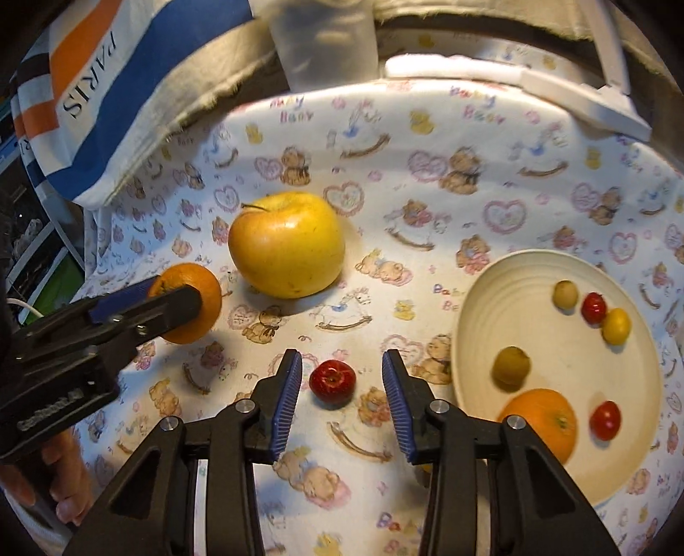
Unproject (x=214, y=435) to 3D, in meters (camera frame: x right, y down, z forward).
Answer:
(-0.037, 0.042, 0.061)

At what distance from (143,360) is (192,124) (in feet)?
0.758

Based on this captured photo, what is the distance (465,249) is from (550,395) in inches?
5.52

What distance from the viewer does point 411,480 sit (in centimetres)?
11.3

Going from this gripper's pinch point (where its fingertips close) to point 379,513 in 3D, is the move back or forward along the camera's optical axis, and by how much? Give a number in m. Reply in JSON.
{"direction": "back", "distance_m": 0.027}

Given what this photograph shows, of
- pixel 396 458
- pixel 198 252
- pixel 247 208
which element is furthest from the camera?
pixel 198 252

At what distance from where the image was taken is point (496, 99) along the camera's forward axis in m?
0.112

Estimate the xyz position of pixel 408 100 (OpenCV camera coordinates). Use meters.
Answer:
(0.043, -0.121, 0.133)

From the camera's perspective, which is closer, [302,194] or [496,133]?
[496,133]

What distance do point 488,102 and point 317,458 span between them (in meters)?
0.240

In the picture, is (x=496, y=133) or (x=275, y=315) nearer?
(x=496, y=133)

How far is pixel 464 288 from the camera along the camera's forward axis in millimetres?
195

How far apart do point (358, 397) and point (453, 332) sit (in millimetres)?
70

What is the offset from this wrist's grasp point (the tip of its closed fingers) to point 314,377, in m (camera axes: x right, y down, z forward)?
(-0.017, 0.015, 0.017)

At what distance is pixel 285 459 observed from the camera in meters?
0.130

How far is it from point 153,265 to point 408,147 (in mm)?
344

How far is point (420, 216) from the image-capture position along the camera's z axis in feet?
0.646

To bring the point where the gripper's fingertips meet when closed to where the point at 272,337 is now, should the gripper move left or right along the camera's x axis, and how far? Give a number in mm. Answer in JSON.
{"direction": "left", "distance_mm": 54}

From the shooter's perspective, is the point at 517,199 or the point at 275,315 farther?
the point at 275,315

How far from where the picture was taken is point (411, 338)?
17.5 cm

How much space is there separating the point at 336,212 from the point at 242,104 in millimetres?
137

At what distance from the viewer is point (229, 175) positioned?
0.736ft

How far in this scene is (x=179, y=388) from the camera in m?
0.169

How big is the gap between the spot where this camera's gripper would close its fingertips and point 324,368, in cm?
2.3

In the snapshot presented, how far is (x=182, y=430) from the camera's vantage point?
0.203ft

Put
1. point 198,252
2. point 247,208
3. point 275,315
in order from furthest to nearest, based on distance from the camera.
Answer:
point 198,252, point 275,315, point 247,208

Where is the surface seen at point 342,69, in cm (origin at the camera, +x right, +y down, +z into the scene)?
(0.0, -16.0, 14.3)
